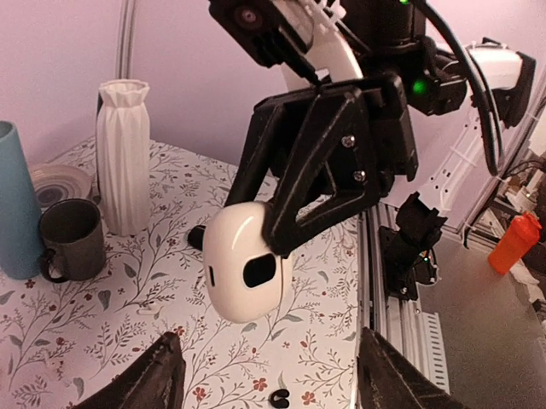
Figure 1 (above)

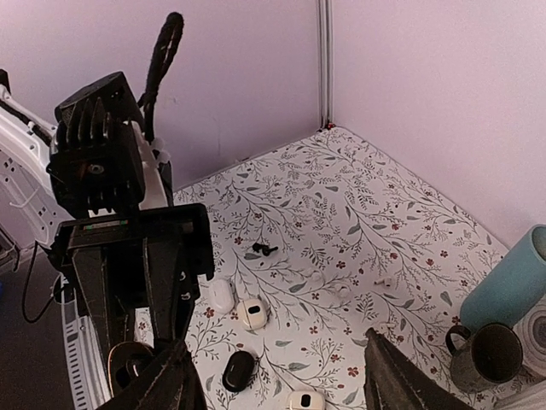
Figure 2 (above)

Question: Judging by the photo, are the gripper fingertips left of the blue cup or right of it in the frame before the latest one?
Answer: right

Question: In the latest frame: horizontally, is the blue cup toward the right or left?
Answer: right

